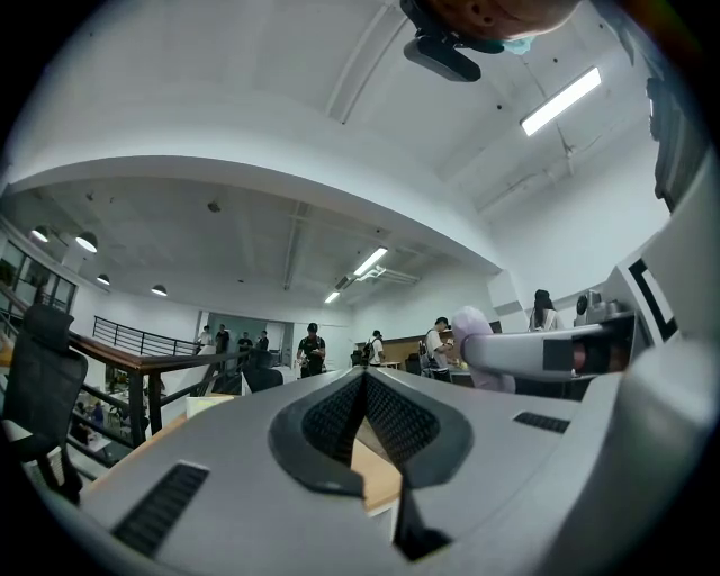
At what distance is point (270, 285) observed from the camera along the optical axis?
5.01m

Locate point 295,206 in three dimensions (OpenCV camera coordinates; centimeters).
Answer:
(-110.6, -133.0, 259.9)

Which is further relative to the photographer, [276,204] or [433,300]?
[433,300]

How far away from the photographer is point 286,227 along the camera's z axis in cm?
304.4

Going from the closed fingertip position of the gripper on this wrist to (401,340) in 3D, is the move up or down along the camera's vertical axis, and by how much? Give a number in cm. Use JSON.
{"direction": "down", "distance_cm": 132.0}

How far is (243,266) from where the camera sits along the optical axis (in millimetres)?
4114

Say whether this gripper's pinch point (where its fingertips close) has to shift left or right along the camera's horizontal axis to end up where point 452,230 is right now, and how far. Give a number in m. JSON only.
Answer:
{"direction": "right", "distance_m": 0.952}

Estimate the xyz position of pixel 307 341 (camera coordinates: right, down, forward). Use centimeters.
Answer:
(-97.0, 101.9, 291.9)

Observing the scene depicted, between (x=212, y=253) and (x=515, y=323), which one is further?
(x=212, y=253)

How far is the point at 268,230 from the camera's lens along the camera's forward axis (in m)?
3.04

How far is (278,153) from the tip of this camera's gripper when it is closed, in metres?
1.38

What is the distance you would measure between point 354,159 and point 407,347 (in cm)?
380.9

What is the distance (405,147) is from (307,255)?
300.2 cm

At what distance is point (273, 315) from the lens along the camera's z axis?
4.91 m

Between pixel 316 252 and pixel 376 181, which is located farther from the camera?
pixel 316 252

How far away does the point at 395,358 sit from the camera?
409.3 centimetres

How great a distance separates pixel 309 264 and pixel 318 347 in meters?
2.21

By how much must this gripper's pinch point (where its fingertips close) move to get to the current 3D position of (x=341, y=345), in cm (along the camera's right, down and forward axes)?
(-68.1, 201.8, 547.1)

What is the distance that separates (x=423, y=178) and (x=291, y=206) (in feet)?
6.84

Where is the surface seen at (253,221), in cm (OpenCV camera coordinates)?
(-202.2, -121.4, 277.6)

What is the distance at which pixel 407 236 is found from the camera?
1.50m

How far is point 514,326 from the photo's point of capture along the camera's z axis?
1.94 m

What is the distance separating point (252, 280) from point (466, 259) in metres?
5.45

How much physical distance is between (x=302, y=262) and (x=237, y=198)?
2141 millimetres

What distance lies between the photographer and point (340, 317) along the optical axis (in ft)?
19.27

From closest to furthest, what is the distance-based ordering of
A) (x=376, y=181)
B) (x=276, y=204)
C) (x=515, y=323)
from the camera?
1. (x=376, y=181)
2. (x=515, y=323)
3. (x=276, y=204)

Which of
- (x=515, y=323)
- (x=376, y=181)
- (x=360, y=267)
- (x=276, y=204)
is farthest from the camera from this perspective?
(x=360, y=267)
